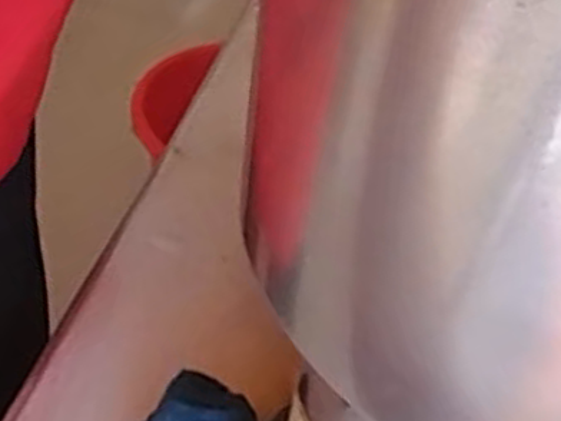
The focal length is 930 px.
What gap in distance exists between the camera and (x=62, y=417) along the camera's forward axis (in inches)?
22.53

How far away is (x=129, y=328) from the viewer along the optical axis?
0.636 metres

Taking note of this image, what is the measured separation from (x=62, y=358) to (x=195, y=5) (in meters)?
1.974

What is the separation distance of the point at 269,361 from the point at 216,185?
0.545 ft

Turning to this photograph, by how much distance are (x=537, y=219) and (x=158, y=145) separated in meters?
0.932

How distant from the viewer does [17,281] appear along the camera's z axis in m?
0.887

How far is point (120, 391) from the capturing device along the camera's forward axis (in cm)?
59.4

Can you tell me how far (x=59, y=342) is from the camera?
62.0cm

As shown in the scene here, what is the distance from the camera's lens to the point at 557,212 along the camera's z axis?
0.256 m

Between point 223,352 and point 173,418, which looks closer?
point 173,418

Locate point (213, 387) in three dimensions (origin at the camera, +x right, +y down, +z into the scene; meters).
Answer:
(-0.041, 0.109, 0.567)

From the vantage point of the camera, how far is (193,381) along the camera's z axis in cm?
55.8

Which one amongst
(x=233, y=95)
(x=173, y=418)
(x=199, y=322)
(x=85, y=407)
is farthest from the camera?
(x=233, y=95)

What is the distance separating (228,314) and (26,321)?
306 mm

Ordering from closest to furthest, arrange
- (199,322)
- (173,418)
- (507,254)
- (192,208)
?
1. (507,254)
2. (173,418)
3. (199,322)
4. (192,208)

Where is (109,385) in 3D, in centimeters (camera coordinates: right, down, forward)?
(-11.2, 11.5, 59.7)

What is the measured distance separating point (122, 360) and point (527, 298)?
39.7 cm

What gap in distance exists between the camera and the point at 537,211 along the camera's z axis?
257 millimetres

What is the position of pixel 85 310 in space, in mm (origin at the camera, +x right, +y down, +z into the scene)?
(-137, 70, 639)

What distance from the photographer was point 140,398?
594 millimetres

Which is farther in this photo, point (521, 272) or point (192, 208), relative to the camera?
point (192, 208)

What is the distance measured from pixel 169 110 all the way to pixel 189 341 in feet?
1.869

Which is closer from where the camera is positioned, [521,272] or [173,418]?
[521,272]
